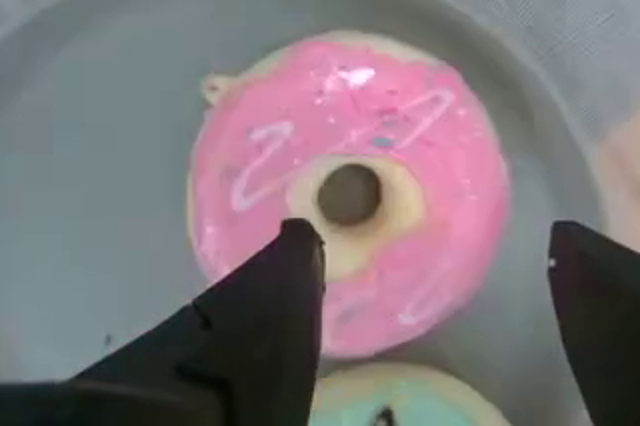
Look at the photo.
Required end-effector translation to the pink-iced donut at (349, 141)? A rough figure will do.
left 0.02 m, up 0.00 m, forward 0.04 m

